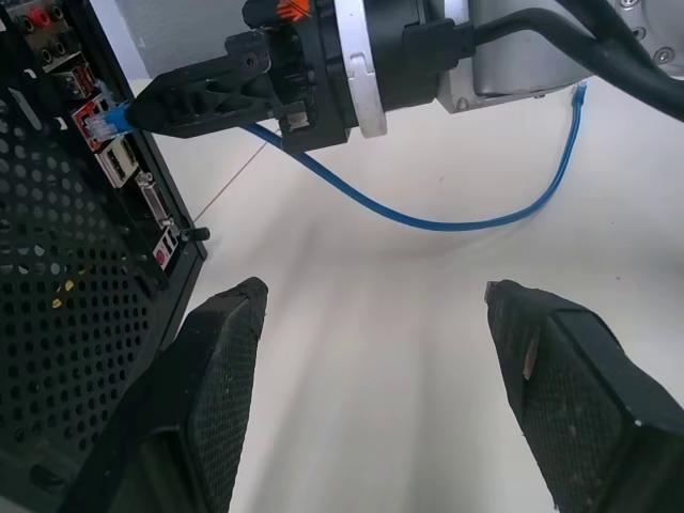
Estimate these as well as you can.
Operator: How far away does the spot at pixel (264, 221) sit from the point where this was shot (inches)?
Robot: 12.8 inches.
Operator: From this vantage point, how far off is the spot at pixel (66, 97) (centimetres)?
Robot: 18.4 centimetres.
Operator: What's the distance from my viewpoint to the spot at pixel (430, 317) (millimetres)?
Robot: 234 millimetres.
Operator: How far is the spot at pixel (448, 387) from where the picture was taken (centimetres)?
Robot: 20.2 centimetres.
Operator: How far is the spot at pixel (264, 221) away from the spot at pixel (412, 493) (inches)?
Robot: 8.5 inches.
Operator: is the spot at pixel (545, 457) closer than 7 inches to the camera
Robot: Yes.
